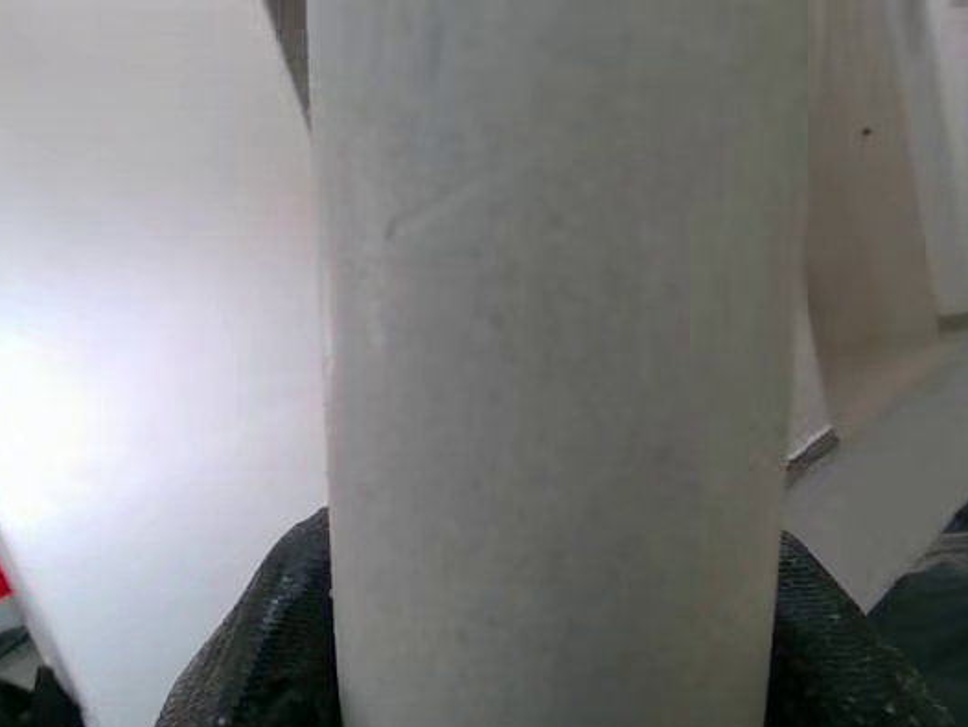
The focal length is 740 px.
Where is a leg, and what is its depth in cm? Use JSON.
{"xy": [545, 424], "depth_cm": 5.1}
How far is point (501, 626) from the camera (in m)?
0.05
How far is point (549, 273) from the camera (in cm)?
5.1
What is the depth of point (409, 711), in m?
0.06
